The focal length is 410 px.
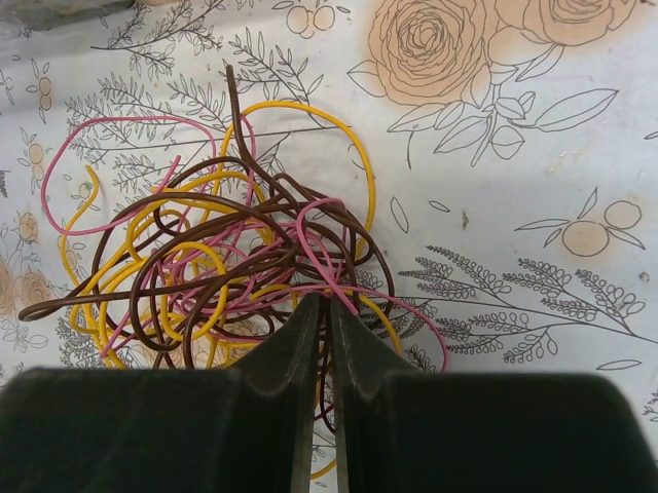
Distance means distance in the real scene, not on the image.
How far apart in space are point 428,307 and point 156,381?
0.116 meters

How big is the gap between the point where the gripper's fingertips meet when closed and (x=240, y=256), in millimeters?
41

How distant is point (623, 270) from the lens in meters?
0.113

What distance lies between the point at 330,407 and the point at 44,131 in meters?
0.204

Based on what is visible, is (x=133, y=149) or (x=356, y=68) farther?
(x=133, y=149)

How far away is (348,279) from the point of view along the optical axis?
0.469 feet

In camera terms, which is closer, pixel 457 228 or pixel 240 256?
pixel 457 228

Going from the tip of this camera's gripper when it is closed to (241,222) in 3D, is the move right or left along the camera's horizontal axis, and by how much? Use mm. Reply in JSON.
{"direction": "left", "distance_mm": 29}

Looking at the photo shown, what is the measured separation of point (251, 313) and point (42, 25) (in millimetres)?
179

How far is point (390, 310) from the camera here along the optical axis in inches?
5.68

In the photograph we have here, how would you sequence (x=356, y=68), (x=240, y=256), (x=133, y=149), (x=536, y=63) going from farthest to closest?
1. (x=133, y=149)
2. (x=240, y=256)
3. (x=356, y=68)
4. (x=536, y=63)

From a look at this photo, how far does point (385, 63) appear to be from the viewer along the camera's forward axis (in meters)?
0.133

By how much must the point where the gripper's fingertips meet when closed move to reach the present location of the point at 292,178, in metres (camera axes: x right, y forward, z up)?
(-0.013, 0.004, 0.047)

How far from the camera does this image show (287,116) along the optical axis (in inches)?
5.93

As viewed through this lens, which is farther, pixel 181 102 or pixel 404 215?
pixel 181 102

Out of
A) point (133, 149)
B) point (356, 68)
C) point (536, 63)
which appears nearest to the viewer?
point (536, 63)

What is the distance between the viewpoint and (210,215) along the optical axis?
0.549ft

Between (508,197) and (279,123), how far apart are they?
8.5 cm

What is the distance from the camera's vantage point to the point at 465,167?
0.127 metres

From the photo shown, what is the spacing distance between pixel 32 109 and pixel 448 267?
229 mm

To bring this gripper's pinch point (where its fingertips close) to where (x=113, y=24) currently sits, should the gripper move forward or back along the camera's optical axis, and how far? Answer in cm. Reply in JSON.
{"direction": "forward", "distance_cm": 3.1}

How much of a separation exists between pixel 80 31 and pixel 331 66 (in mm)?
135

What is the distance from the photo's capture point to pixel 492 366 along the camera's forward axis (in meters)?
0.132

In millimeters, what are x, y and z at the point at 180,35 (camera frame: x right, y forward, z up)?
(-62, 166, 89)

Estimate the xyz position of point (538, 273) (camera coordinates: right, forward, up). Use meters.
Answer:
(0.064, 0.123, -0.007)

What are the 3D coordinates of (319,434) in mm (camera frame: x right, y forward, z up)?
(-4, 165, -76)

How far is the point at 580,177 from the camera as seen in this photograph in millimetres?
114
